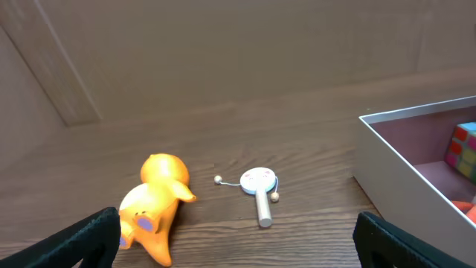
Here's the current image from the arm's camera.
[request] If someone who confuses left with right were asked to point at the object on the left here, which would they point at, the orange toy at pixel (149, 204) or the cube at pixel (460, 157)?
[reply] the cube
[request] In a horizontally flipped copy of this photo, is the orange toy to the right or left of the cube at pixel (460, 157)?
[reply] right
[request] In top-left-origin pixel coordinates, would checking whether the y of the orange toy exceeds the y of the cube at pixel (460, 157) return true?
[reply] yes
